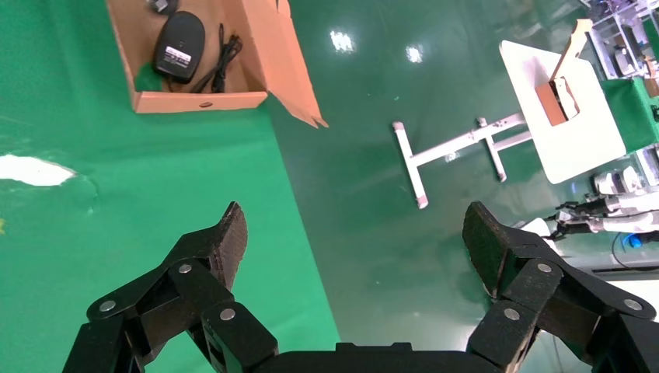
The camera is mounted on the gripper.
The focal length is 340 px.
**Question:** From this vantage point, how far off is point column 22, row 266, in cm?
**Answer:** 35.1cm

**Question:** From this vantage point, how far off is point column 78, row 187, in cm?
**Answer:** 39.5cm

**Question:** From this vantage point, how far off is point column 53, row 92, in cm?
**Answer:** 40.2cm

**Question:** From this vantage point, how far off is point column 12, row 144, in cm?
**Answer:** 36.9cm

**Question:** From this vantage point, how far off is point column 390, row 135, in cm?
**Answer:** 116.1cm

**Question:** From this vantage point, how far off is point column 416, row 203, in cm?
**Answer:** 115.7cm

